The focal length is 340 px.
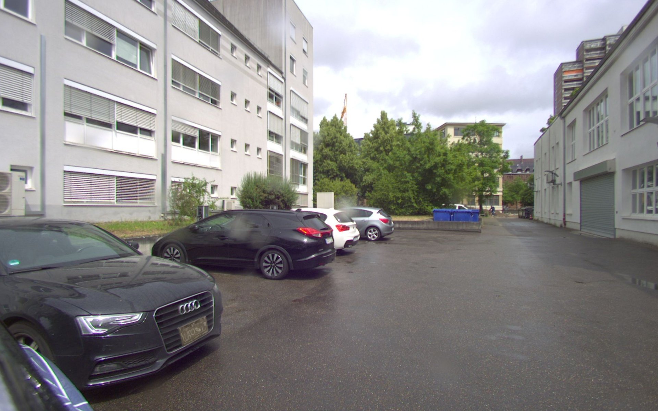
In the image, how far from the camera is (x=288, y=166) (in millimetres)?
30663

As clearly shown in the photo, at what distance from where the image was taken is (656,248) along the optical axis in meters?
12.2

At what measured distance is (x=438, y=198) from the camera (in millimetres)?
31490

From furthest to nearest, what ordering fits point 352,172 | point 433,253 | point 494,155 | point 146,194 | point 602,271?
point 494,155 > point 352,172 > point 146,194 > point 433,253 > point 602,271

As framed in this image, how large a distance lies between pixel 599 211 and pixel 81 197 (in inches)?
991

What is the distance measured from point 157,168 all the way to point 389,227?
11.3m

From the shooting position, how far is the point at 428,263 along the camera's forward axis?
8844 mm

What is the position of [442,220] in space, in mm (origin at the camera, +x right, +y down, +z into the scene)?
(8091, 1038, 23308)

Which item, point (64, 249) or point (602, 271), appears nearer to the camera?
point (64, 249)

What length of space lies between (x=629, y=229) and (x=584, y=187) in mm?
7228

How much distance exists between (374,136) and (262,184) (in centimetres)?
3115

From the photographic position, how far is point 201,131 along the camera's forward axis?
64.7ft

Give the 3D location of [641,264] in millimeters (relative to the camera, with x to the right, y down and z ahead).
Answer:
(8008, 1483, 8617)

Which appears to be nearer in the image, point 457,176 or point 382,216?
point 382,216

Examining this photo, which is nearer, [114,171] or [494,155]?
[114,171]

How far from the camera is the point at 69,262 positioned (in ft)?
15.1

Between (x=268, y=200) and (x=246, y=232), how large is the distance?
10869 mm

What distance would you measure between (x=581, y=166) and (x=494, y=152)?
3219cm

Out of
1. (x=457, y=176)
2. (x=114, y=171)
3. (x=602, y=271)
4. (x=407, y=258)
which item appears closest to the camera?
(x=602, y=271)

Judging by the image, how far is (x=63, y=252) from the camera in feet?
15.1

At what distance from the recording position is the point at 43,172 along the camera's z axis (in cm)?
1166

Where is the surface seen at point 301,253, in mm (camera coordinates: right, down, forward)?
(-455, 955, 6869)

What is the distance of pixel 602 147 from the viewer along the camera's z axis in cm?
1822
